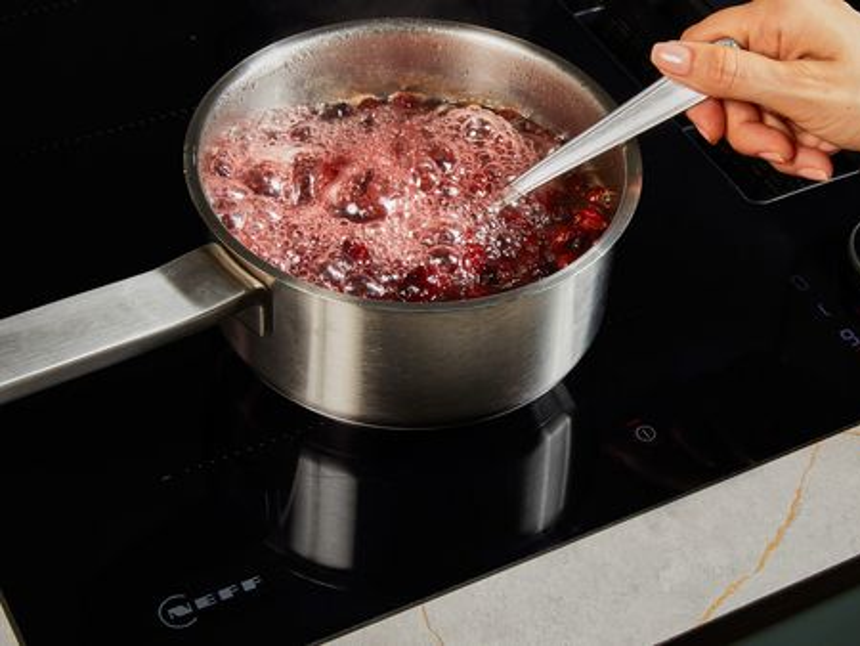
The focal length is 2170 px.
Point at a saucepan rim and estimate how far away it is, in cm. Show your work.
Pixel: (402, 25)
Endpoints: (188, 129), (639, 193)
Apparent size = √((639 - 188)² + (193 - 129)²) = 456 px
Physical size ≈ 15.6 cm
Distance from the camera = focal length × physical size / apparent size = 2170 × 15.6 / 456 = 74.2 cm
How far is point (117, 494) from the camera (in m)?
0.722
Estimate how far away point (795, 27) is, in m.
0.767
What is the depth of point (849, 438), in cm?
77.6
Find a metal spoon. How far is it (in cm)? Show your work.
Pixel: (610, 132)
Endpoints: (497, 203), (736, 44)
Apparent size = √((736 - 497)² + (203 - 44)²) = 287 px
Physical size ≈ 9.9 cm
Distance from the camera = focal length × physical size / apparent size = 2170 × 9.9 / 287 = 74.9 cm
